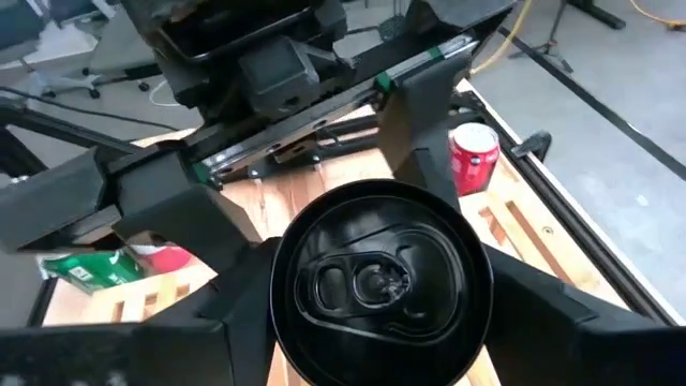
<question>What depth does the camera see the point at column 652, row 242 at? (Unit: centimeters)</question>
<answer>139.8 cm.</answer>
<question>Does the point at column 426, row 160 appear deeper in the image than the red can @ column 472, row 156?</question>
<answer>No.</answer>
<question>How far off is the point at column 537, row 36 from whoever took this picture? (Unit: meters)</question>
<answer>2.505 m.</answer>
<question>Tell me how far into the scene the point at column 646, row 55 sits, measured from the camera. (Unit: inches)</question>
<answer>89.5 in.</answer>
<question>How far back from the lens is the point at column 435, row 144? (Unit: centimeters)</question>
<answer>13.1 cm.</answer>
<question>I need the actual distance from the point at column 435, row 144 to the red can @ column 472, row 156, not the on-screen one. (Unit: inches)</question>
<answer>13.0 in.</answer>
